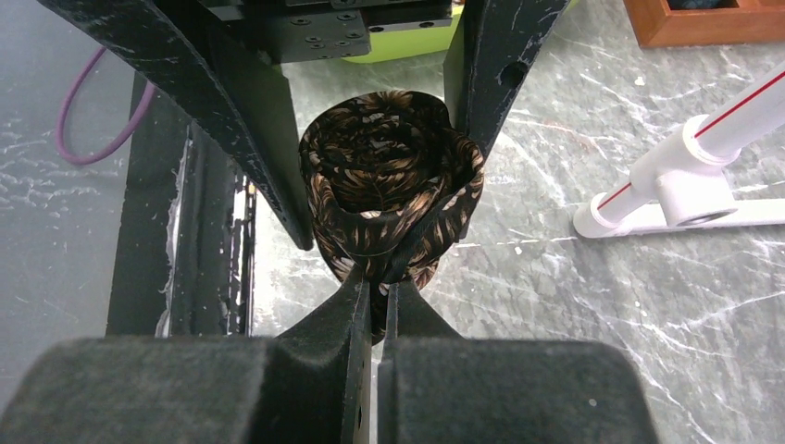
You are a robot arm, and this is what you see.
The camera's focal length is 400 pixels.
width across the fabric near [391, 166]: 6cm
depth order the fabric near [391, 166] vs the white pipe near [751, 115] - farther: The white pipe
